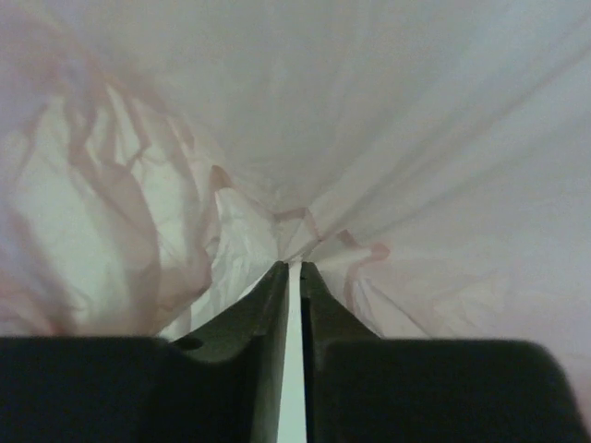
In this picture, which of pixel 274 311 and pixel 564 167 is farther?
pixel 564 167

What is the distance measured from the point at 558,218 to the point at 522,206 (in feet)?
0.049

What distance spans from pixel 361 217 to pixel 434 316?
0.202 ft

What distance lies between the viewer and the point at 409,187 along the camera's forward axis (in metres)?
0.178

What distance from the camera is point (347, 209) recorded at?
19.0cm

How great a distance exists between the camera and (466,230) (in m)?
0.178

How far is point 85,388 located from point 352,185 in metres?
0.164

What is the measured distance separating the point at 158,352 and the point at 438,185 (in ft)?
0.531

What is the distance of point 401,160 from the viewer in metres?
0.174

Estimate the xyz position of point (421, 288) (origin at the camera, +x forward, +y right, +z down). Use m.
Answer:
(0.192, 0.062, 0.033)

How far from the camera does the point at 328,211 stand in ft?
0.637

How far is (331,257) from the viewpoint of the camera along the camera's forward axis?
197 mm

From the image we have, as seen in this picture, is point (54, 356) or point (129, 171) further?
point (129, 171)

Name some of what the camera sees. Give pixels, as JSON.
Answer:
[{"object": "bag", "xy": [476, 138]}]

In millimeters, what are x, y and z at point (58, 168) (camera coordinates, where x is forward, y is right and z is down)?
(200, -117, -26)

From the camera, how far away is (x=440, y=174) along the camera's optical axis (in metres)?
0.172

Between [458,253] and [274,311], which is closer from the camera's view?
[274,311]

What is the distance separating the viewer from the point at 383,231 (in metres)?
0.189
